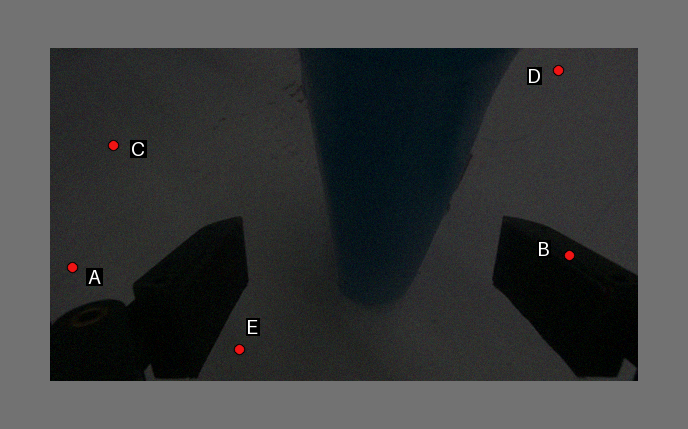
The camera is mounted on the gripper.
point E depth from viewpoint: 0.205m
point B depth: 0.073m
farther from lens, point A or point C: point C
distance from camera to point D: 0.345m
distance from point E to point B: 0.200m
